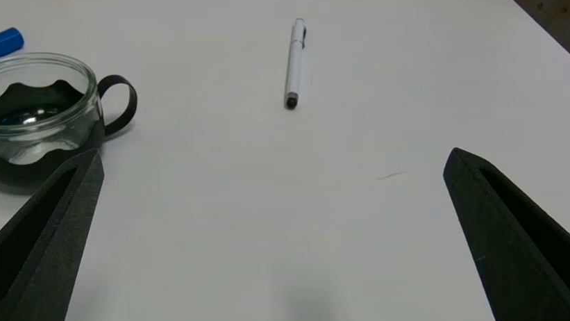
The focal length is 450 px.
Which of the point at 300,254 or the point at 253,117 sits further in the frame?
the point at 253,117

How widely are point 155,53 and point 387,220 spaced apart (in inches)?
9.18

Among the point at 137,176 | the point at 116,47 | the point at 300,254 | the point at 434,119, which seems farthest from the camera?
the point at 116,47

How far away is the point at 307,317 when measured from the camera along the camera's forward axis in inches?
7.91

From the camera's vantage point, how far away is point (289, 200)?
0.256 metres

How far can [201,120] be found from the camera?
11.96 inches

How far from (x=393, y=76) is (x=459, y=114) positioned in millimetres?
62

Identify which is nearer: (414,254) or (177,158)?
(414,254)

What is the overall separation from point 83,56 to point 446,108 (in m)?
0.284

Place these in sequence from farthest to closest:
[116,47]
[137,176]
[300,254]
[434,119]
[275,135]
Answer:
[116,47] > [434,119] > [275,135] > [137,176] > [300,254]

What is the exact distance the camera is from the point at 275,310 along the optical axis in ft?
0.661

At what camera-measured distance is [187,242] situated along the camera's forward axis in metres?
0.224

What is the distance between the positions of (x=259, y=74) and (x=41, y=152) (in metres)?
0.187

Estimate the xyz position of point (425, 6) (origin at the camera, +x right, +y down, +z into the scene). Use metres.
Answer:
(0.145, -0.160, 0.498)

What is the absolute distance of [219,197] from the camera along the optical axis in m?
0.250

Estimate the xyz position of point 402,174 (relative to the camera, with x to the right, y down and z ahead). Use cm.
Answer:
(7.0, 0.9, 28.5)

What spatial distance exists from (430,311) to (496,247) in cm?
12.6

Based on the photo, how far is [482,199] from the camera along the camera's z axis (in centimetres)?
10.5

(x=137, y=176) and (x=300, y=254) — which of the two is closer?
(x=300, y=254)

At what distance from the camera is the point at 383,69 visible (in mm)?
384

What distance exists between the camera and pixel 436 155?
30.4 centimetres

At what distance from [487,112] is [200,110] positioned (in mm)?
209

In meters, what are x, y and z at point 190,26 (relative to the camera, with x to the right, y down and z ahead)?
(-0.088, -0.123, 0.412)
